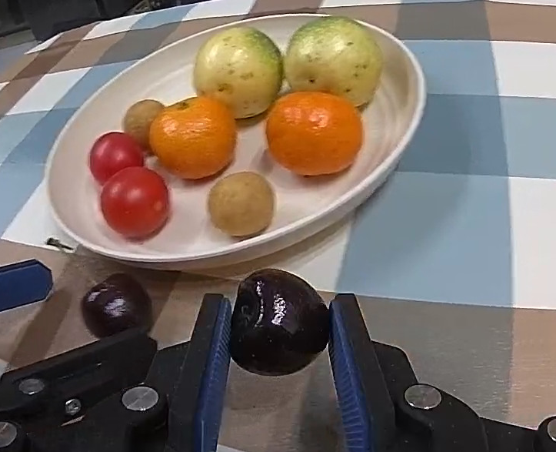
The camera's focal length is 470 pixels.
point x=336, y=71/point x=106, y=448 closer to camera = point x=106, y=448
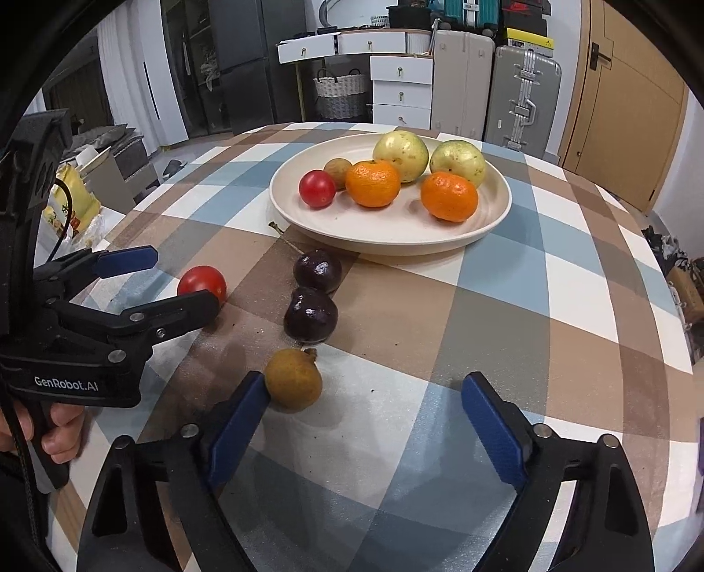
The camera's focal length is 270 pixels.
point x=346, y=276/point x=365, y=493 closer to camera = point x=365, y=493
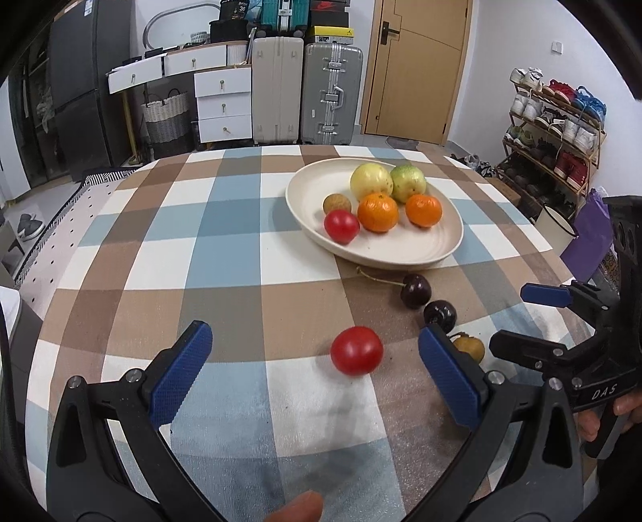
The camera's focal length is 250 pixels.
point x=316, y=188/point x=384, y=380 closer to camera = point x=384, y=380
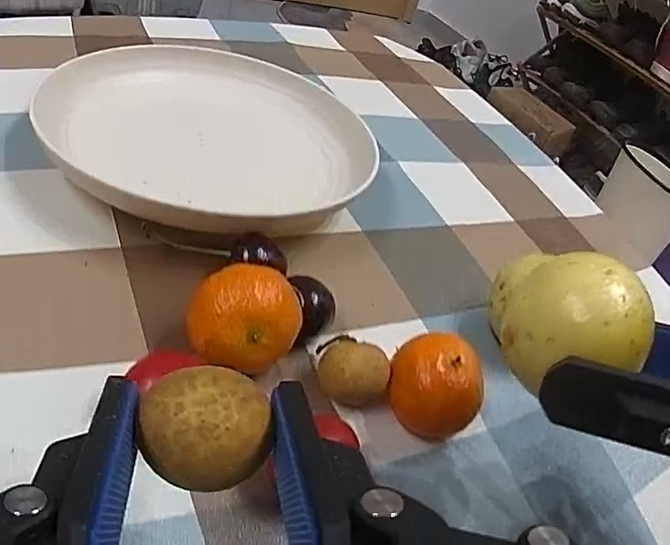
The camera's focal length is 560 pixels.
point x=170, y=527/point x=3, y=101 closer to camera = point x=170, y=527
